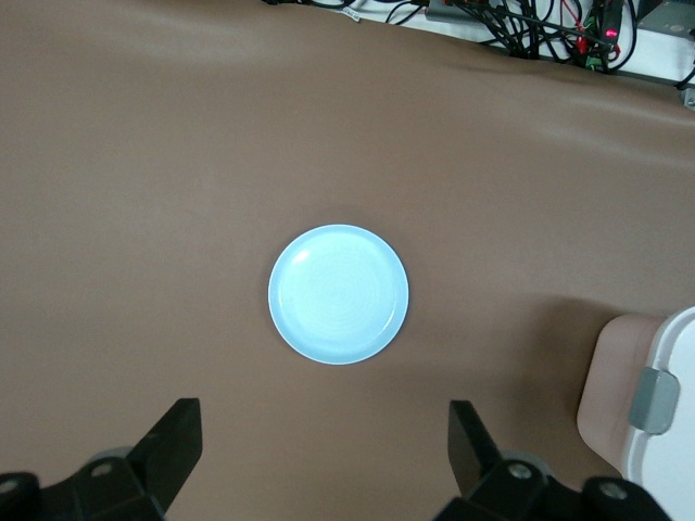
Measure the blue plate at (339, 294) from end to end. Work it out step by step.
Physical size ≈ 18.8 cm
Endpoints: (267, 294), (408, 294)
Size in pixels = 408 − 267 = 141 px
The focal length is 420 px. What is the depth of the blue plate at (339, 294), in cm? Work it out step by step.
Distance from the camera = focal length × physical size ÷ size in pixels = 420 × 18.8 ÷ 141 = 56.0 cm
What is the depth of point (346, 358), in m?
0.56
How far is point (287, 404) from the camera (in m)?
0.57
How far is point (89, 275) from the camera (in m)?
0.56
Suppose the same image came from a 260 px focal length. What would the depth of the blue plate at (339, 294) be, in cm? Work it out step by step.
Distance from the camera = focal length × physical size ÷ size in pixels = 260 × 18.8 ÷ 141 = 34.7 cm
